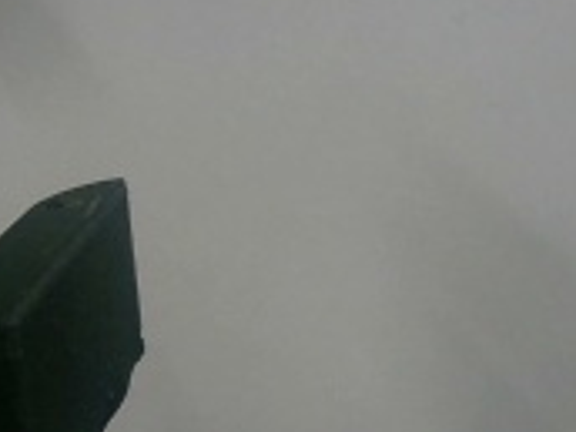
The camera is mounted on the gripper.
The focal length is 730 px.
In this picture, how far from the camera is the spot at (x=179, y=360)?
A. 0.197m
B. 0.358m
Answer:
A
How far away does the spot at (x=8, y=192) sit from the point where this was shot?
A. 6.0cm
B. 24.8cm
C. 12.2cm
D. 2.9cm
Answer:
B
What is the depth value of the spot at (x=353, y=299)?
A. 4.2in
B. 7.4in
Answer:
B
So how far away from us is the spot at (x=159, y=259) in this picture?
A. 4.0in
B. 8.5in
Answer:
B
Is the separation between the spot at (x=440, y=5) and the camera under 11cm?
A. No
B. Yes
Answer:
A
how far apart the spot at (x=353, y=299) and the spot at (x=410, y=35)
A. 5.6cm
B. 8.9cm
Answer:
B
